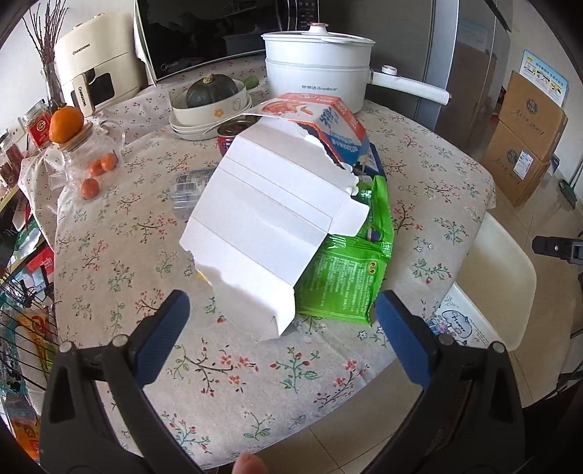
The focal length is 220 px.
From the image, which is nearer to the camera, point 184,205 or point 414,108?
point 184,205

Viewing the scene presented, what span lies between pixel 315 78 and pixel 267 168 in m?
0.264

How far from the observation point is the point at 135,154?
393 millimetres

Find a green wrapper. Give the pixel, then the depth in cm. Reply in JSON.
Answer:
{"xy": [343, 277], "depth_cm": 19.7}

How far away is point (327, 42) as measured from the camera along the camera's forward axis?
0.270 metres

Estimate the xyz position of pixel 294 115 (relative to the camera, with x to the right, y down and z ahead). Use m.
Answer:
(0.011, -0.103, 0.184)

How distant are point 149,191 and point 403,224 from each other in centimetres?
37.3

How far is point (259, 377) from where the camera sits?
162mm

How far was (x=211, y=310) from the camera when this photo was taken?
0.663 feet

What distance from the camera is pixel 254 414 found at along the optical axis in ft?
0.454

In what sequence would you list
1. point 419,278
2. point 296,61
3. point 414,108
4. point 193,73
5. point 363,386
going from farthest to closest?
point 414,108, point 193,73, point 296,61, point 419,278, point 363,386

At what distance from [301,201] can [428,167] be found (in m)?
0.280

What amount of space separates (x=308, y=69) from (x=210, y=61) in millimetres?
259

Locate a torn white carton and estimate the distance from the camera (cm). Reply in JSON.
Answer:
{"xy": [262, 226], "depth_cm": 19.3}

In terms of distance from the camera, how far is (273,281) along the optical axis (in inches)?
7.35

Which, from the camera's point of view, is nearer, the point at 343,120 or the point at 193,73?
the point at 343,120

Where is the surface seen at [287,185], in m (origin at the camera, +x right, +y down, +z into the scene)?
(0.005, -0.038, 0.195)

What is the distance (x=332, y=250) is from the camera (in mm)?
201

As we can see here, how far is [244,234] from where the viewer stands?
19.4 centimetres
